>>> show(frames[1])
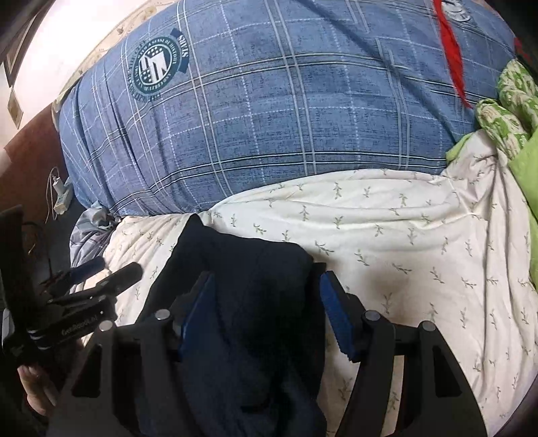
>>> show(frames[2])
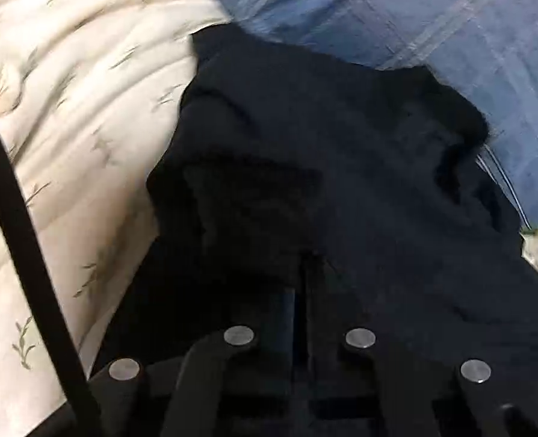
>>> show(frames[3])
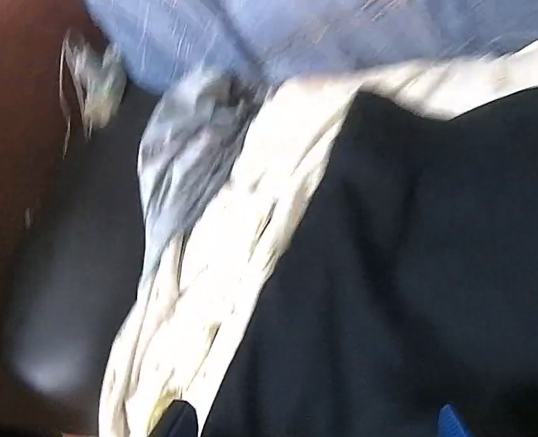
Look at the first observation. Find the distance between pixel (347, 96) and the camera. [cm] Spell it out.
twenty-five centimetres

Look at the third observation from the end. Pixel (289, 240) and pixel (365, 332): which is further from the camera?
pixel (289, 240)

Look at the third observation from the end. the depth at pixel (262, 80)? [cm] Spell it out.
twenty-seven centimetres

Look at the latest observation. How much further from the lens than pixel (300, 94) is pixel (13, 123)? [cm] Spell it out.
seventeen centimetres

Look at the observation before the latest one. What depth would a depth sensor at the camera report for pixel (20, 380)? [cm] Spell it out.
thirteen centimetres

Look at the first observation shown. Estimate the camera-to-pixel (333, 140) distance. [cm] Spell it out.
twenty-nine centimetres

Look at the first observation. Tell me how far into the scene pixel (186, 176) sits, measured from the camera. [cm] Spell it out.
thirty-eight centimetres

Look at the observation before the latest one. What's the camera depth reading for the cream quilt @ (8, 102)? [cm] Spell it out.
fifteen centimetres

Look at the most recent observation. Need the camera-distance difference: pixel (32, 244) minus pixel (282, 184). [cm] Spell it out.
nineteen centimetres

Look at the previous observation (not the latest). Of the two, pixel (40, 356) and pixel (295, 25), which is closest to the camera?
pixel (40, 356)

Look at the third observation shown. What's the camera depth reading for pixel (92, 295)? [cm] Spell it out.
forty-four centimetres

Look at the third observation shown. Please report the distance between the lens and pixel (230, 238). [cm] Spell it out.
thirty-seven centimetres

